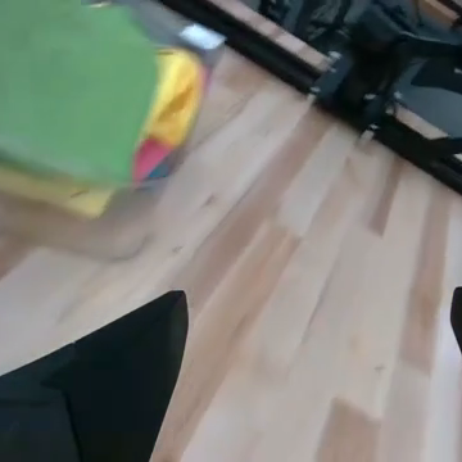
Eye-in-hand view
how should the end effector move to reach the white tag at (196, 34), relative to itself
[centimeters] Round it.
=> left: 9 cm, then up: 10 cm, then forward: 36 cm
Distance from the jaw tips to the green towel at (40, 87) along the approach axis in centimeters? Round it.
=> 20 cm
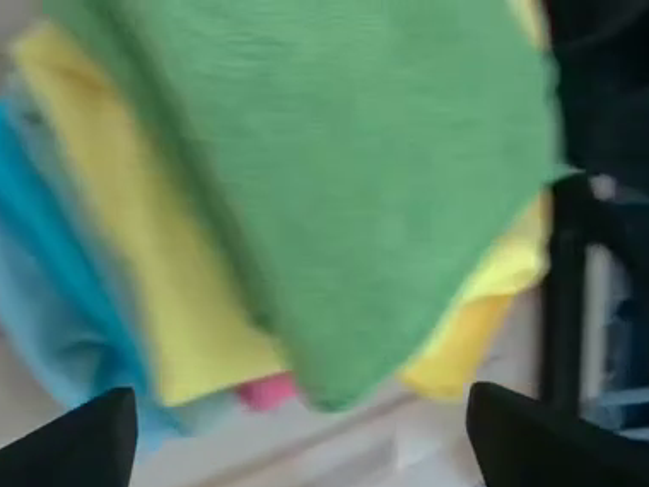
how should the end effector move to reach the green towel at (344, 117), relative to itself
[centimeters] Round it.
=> right: 1 cm, then up: 5 cm, then forward: 4 cm
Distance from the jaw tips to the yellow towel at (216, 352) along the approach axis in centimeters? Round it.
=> 3 cm
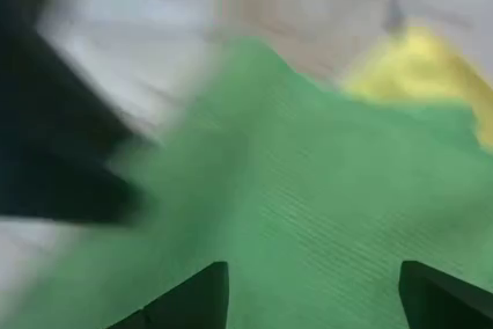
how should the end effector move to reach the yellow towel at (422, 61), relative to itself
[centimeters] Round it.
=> right: 5 cm, then up: 6 cm, then forward: 8 cm
